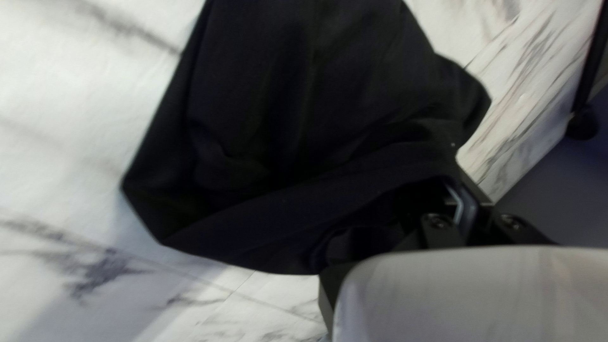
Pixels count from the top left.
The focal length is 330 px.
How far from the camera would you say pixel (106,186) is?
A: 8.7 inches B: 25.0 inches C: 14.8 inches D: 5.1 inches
A
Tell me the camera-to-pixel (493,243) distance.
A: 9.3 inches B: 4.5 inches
B
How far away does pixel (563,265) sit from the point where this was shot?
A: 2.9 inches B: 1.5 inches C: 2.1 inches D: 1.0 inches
A
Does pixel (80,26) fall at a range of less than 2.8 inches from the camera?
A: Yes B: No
B
